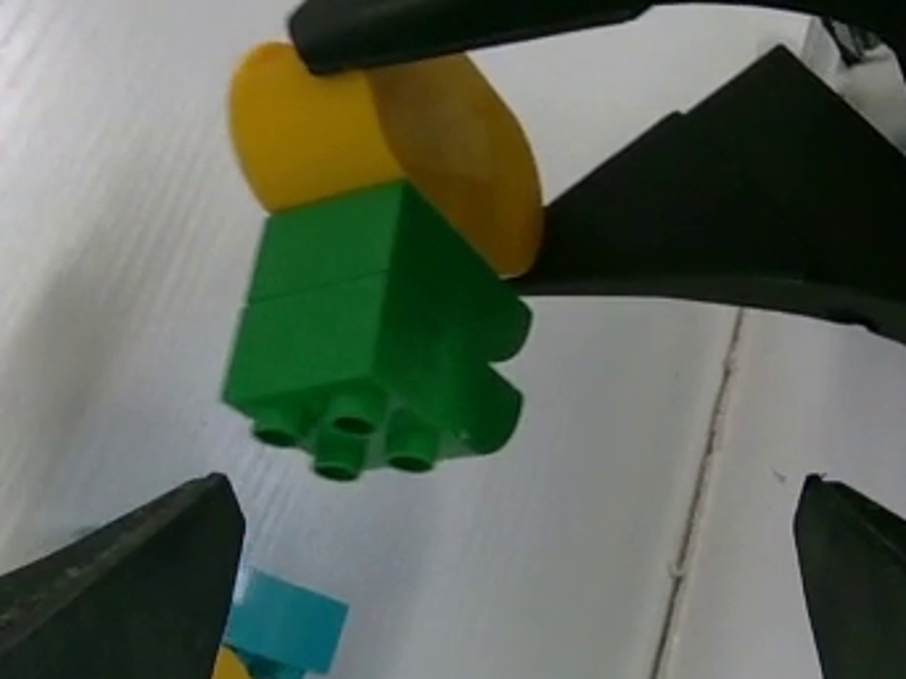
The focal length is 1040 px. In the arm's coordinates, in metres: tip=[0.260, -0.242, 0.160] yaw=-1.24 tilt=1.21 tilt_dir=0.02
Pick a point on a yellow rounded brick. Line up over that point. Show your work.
Yellow rounded brick: at (318, 138)
Spot straight below the gripper: (144, 558)
Gap right in the picture: about -0.018 m, after correcting for the viewing angle (in raw pixels, the point is right of the landing spot)
Gap up in the picture: about 0.063 m
Picture right, in the arm's axes = (cos(yaw), sin(yaw)) = (cos(-1.24), sin(-1.24)) = (0.325, -0.946)
Picture up, in the arm's axes = (-sin(yaw), cos(yaw)) = (0.946, 0.325)
Move = gap right * picture right + gap up * picture up = -0.018 * (0.325, -0.946) + 0.063 * (0.946, 0.325) = (0.054, 0.038) m
Goal = tip + move = (0.260, -0.242) + (0.054, 0.038) = (0.314, -0.204) m
Length of the move = sqrt(0.054^2 + 0.038^2) = 0.066 m
Lined up before moving (within 0.02 m)? 0.066 >= 0.02, so no
